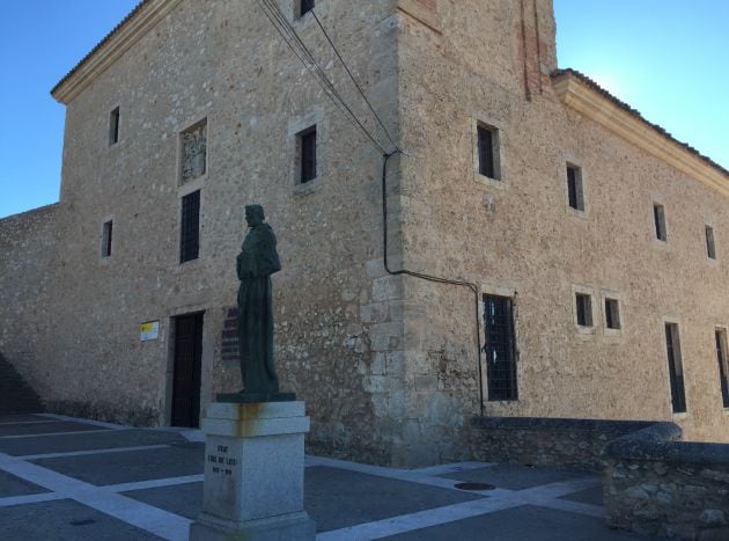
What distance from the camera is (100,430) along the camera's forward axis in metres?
12.3

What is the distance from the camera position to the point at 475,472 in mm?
7523

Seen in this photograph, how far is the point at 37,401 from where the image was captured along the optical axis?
1733cm

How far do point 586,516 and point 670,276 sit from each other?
11450 mm

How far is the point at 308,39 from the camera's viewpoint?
401 inches

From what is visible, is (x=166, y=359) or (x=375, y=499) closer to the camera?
(x=375, y=499)

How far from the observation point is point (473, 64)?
10.1 metres

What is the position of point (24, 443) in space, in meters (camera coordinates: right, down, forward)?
(-5.97, 3.03, 10.05)

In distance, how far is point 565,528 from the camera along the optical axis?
194 inches

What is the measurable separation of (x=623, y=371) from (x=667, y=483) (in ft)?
26.5

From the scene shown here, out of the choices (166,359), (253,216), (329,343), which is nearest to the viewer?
(253,216)

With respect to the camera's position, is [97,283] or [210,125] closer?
[210,125]

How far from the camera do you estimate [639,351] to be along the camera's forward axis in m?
12.9

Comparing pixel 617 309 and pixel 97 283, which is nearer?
pixel 617 309

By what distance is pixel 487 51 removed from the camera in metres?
10.5

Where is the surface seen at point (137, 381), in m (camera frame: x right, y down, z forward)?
(-5.25, 2.56, 13.20)

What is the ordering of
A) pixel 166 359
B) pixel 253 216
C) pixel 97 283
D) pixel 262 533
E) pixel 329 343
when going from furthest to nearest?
1. pixel 97 283
2. pixel 166 359
3. pixel 329 343
4. pixel 253 216
5. pixel 262 533

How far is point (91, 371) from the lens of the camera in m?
15.0

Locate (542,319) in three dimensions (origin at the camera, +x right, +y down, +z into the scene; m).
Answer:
(3.21, 0.88, 10.32)

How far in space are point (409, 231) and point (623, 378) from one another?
6885 mm

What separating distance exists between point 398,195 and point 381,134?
108 centimetres

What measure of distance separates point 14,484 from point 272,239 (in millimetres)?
4501

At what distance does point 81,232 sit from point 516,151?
12717 mm
